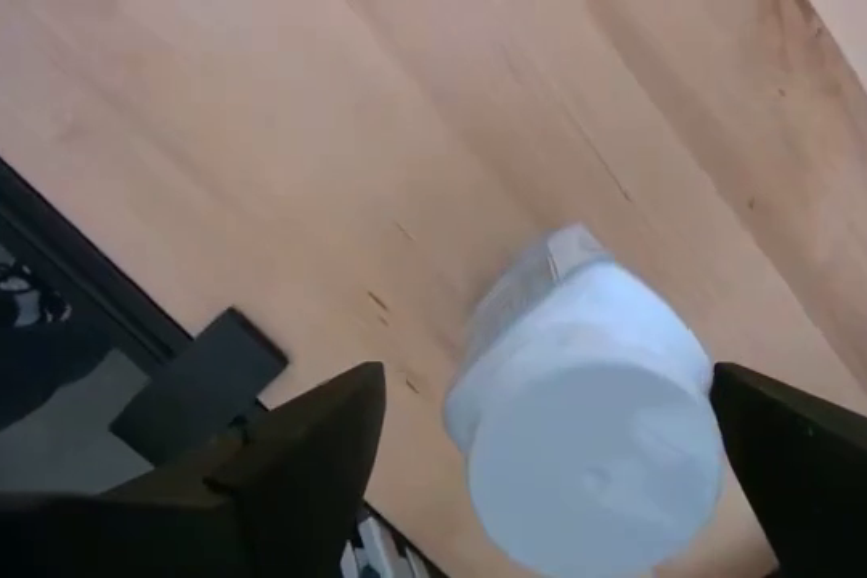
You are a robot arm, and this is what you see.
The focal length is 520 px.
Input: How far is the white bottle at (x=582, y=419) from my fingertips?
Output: Distance is 3 cm.
